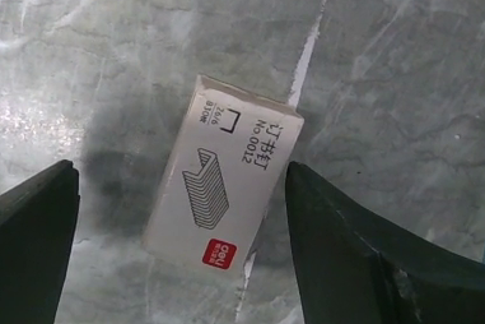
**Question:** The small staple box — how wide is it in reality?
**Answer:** about 31 mm

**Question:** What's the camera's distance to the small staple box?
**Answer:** about 142 mm

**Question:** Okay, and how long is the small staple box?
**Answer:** about 53 mm

